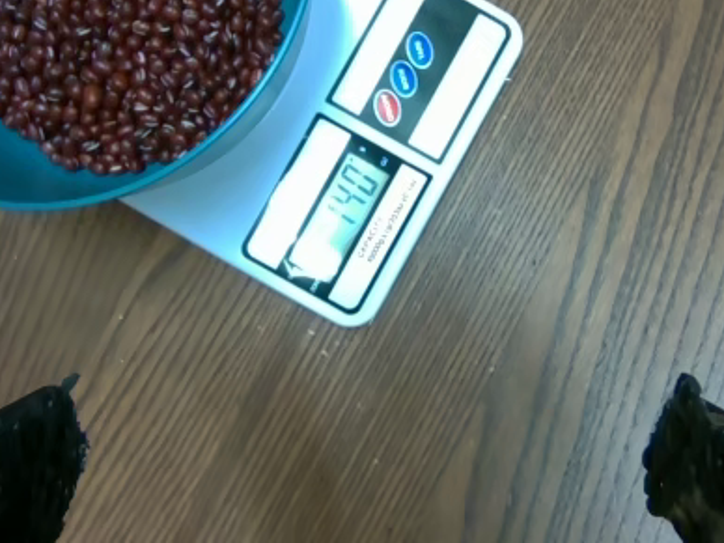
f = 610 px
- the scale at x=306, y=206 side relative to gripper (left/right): Left
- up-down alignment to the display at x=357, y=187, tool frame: 3.2 centimeters down
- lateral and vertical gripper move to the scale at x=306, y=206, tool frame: 2.9 centimeters left, 3.8 centimeters down
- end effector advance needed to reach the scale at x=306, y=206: 15.8 centimeters
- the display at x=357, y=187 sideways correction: 0.8 centimeters left
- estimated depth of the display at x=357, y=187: 25.4 centimeters
